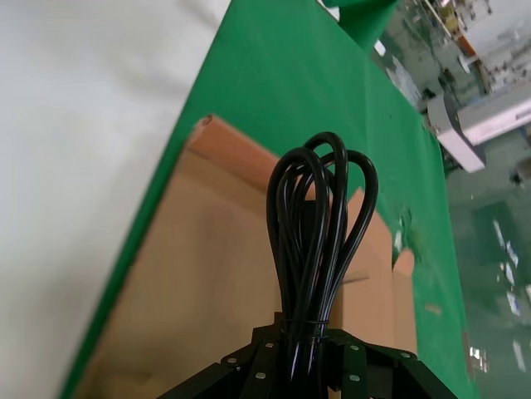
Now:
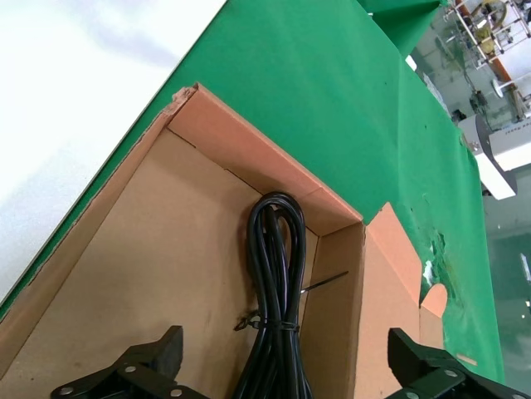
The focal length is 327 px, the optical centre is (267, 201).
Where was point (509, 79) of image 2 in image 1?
[474, 54]
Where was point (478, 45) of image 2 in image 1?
[443, 24]
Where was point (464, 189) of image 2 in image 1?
[427, 169]
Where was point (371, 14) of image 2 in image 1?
[338, 9]
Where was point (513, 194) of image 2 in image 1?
[483, 166]
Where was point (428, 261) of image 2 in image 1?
[398, 233]
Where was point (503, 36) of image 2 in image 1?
[466, 14]
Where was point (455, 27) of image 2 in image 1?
[420, 7]
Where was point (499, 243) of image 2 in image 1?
[473, 213]
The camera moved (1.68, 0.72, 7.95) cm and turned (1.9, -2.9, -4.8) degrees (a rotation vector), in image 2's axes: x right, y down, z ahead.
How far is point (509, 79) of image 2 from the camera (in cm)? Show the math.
Same point in image 1: (474, 54)
Lens distortion: small
With the camera's turn undone = (474, 54) rotated by (-1.9, 2.9, 4.8) degrees = (506, 81)
Disparity in x = 506 - 509 = -3 px, too small to triangulate
Estimated depth: about 437.3 cm
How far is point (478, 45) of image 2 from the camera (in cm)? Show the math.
Same point in image 1: (443, 24)
Lens distortion: small
With the camera's turn undone = (443, 24) rotated by (-1.9, 2.9, 4.8) degrees = (476, 49)
Disparity in y = 49 - 45 = 4 px, too small to triangulate
Estimated depth: about 413.8 cm
